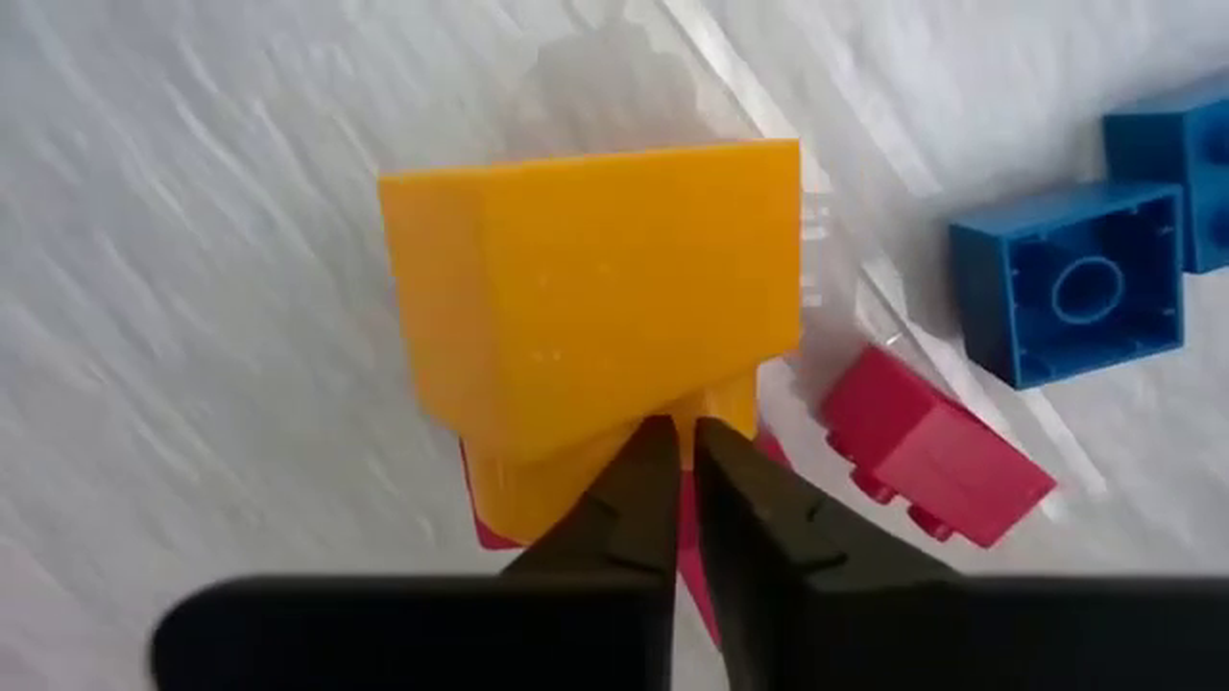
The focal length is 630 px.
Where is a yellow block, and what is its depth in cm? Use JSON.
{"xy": [598, 288], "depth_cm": 8.9}
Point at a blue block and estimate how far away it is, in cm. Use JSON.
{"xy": [1072, 300], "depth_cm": 12.1}
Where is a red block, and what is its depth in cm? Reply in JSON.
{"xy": [938, 457], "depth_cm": 11.9}
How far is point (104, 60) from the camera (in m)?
0.128
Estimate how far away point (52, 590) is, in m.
0.168
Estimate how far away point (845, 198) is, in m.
0.134
